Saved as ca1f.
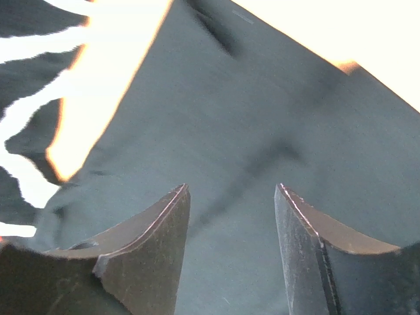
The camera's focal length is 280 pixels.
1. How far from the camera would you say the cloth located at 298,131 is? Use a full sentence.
The camera sees the cloth located at 298,131 at a depth of 219 millimetres.
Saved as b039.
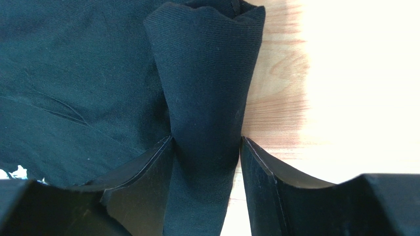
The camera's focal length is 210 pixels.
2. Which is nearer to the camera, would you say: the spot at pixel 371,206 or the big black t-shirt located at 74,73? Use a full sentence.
The nearer to the camera, of the spot at pixel 371,206 and the big black t-shirt located at 74,73, is the spot at pixel 371,206.
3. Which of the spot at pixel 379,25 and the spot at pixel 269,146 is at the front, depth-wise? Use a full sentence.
Between the spot at pixel 269,146 and the spot at pixel 379,25, the nearer to the camera turns out to be the spot at pixel 379,25.
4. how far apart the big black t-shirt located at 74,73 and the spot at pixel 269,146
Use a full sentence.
The actual distance between the big black t-shirt located at 74,73 and the spot at pixel 269,146 is close to 152 millimetres.
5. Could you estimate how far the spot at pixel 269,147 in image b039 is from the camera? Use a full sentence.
The spot at pixel 269,147 in image b039 appears at a camera distance of 149 millimetres.
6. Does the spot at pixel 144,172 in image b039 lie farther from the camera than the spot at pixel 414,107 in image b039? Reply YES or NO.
NO
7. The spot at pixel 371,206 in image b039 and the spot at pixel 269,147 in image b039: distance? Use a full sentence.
The spot at pixel 269,147 in image b039 lies at a distance from the spot at pixel 371,206 in image b039 of about 117 millimetres.
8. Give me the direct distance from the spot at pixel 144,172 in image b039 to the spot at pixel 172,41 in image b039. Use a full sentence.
The 3D distance between the spot at pixel 144,172 in image b039 and the spot at pixel 172,41 in image b039 comes to 58 millimetres.
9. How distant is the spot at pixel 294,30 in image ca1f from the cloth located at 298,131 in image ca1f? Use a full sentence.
Measured in 3D, the distance from the cloth located at 298,131 in image ca1f to the spot at pixel 294,30 in image ca1f is 74 millimetres.
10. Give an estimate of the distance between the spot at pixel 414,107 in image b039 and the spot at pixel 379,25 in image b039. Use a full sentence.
The direct distance between the spot at pixel 414,107 in image b039 and the spot at pixel 379,25 in image b039 works out to 49 millimetres.
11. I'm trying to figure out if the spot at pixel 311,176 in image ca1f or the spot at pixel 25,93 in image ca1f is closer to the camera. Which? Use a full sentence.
When the spot at pixel 311,176 in image ca1f and the spot at pixel 25,93 in image ca1f are compared by distance to the camera, the closer is the spot at pixel 311,176 in image ca1f.
